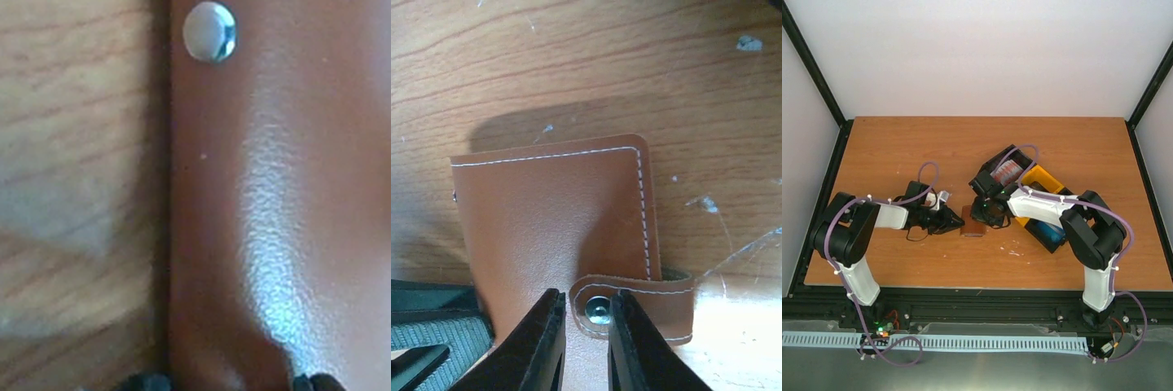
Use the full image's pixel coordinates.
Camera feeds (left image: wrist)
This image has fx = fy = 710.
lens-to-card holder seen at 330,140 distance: 3.3 inches
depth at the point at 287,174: 3.2 inches
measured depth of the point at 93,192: 3.1 inches
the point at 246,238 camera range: 3.2 inches
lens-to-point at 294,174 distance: 3.2 inches
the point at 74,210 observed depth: 3.0 inches
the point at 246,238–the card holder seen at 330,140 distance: 0.6 inches
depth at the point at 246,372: 3.3 inches
